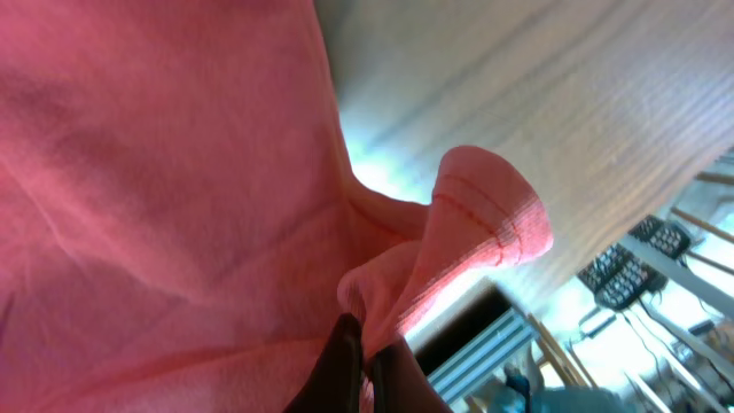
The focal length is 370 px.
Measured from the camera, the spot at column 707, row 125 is 268 mm away.
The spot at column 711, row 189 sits 1937 mm from the camera.
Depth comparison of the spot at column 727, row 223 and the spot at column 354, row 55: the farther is the spot at column 727, row 223.
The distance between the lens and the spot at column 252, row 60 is 148 mm.
